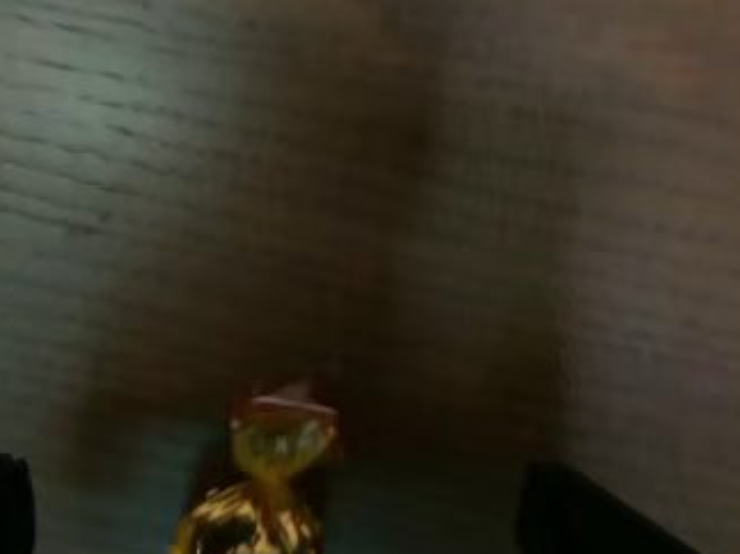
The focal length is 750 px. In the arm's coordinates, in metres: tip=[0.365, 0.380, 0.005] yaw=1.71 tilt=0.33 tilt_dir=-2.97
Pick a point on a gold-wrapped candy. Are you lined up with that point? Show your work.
Gold-wrapped candy: pixel (253, 523)
Where the gripper would land: (287, 461)
Error right in the picture ≈ -0.005 m
Error up in the picture ≈ -0.007 m
Picture right, in the arm's axes = (cos(yaw), sin(yaw)) = (cos(1.71), sin(1.71)) = (-0.139, 0.990)
Picture up, in the arm's axes = (-sin(yaw), cos(yaw)) = (-0.990, -0.139)
Move = error right × picture right + error up × picture up = -0.005 × (-0.139, 0.990) + (-0.007) × (-0.990, -0.139) = (0.008, -0.004) m
New position = tip + move = (0.365, 0.380) + (0.008, -0.004) = (0.373, 0.376) m
Distance to move = √(0.008² + (-0.004)²) = 0.009 m
Lined up (within 0.02 m)? 0.009 < 0.02, so yes
